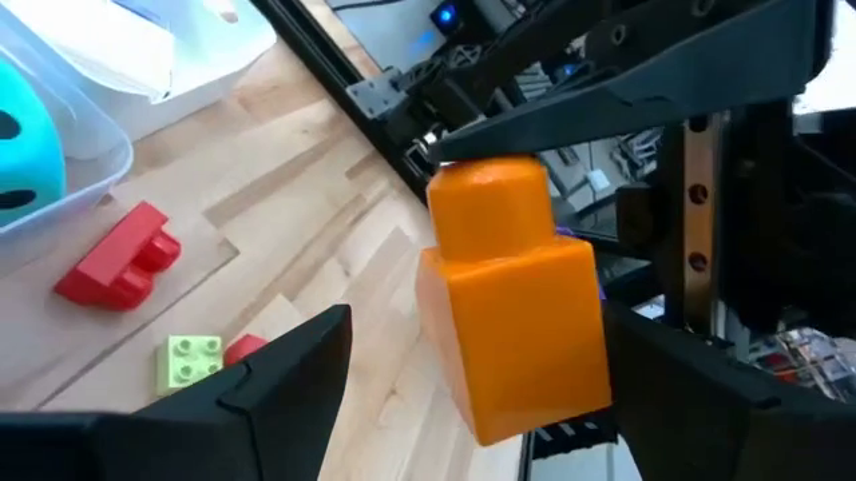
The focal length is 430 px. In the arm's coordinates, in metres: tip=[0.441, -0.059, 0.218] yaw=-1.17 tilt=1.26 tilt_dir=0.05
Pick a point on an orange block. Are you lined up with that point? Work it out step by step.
Orange block: at (515, 294)
Spot straight below the gripper: (471, 320)
Error right in the image ≈ -0.013 m (measured in the arm's xy plane; from this camera angle, the point appears right of the landing spot)
Error up in the image ≈ -0.010 m (measured in the arm's xy plane; from this camera angle, the point appears above the landing spot)
Image right, in the arm's axes = (cos(yaw), sin(yaw)) = (cos(-1.17), sin(-1.17)) = (0.390, -0.921)
Image up, in the arm's axes = (-sin(yaw), cos(yaw)) = (0.921, 0.390)
Move = error right × image right + error up × image up = -0.013 × (0.390, -0.921) + (-0.010) × (0.921, 0.390) = (-0.014, 0.008) m
Target = tip + move = (0.441, -0.059) + (-0.014, 0.008) = (0.427, -0.051) m
Length of the move = √((-0.014)² + 0.008²) = 0.016 m
Lined up (within 0.02 m)? 0.016 < 0.02, so yes
